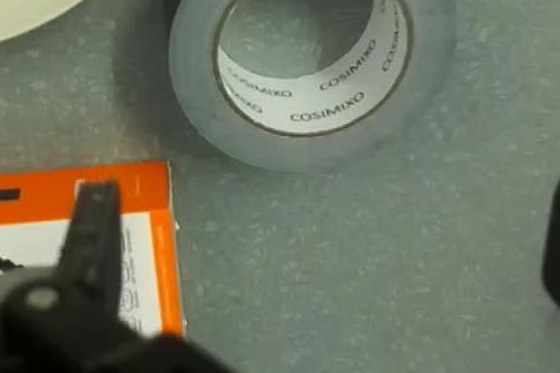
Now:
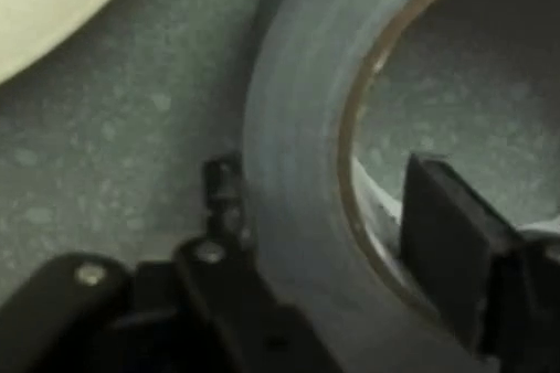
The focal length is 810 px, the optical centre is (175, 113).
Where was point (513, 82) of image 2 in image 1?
[292, 18]
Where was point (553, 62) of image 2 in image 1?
[312, 8]
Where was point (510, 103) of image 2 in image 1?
[291, 28]
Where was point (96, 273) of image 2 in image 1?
on the gripper
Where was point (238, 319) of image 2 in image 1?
on the gripper
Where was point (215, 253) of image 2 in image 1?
on the gripper
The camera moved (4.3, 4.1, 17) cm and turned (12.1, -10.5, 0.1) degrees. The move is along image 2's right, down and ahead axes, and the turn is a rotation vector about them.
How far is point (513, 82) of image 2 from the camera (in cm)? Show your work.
Same point in image 1: (292, 18)
Lens distortion: small
With the camera's turn undone = (292, 18) rotated by (-12.1, 10.5, -0.1) degrees = (449, 189)
Parallax in y = 189 - 82 = 107 px
Pixels from centre = 189 - 113 = 76 px
Depth = (focal length × move down - pixels from centre × move ahead) / parallax = (810 × 4.1 - 76 × 17) / 107 = (3321 - 1292) / 107 = 2029 / 107 = 19.0 cm
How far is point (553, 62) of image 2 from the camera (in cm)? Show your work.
Same point in image 1: (312, 8)
Lens distortion: small
With the camera's turn undone = (312, 8) rotated by (-12.1, 10.5, -0.1) degrees = (471, 179)
Parallax in y = 179 - 62 = 117 px
Pixels from centre = 179 - 113 = 66 px
Depth = (focal length × move down - pixels from centre × move ahead) / parallax = (810 × 4.1 - 66 × 17) / 117 = (3321 - 1122) / 117 = 2199 / 117 = 18.8 cm
